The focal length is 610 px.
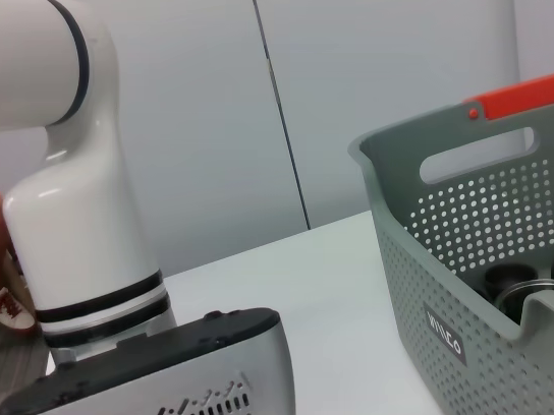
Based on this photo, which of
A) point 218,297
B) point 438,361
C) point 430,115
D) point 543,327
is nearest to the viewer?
point 543,327

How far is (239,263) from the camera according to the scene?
0.797 meters

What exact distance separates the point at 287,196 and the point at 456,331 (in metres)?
0.536

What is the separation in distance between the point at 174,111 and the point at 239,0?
16.5 centimetres

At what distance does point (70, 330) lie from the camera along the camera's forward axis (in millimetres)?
295

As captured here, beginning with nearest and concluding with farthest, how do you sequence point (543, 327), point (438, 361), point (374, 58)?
point (543, 327)
point (438, 361)
point (374, 58)

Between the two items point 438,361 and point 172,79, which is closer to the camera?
point 438,361

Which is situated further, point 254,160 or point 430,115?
point 254,160

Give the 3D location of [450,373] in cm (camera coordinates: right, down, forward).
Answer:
(11.7, 11.2, 41.2)

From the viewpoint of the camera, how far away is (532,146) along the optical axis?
576 mm

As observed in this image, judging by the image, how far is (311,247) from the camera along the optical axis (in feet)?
2.578

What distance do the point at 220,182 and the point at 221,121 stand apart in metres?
0.087

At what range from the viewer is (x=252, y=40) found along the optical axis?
0.809 m

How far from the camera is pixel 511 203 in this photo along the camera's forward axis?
582 mm

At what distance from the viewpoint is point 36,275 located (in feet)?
0.981

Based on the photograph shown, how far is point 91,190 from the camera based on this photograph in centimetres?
30.2

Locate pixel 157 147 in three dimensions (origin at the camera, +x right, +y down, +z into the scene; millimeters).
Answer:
(-161, -80, 840)

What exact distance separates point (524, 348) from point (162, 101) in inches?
24.56

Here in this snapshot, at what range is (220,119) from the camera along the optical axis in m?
0.839

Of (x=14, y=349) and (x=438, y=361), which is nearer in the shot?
(x=438, y=361)

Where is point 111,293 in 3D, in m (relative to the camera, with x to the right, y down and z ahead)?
(-0.080, 0.042, 0.301)

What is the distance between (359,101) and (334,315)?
1.156ft

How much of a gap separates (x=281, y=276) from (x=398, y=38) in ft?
1.196
